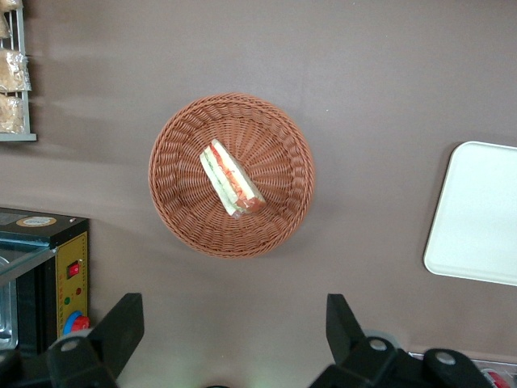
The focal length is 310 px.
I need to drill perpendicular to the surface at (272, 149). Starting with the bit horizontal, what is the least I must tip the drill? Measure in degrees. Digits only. 86
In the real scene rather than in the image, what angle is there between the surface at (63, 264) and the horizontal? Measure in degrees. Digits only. 88
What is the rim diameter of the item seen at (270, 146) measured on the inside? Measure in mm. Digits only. 274
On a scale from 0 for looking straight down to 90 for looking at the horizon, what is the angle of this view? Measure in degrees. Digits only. 12
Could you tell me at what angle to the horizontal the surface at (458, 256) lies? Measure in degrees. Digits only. 2
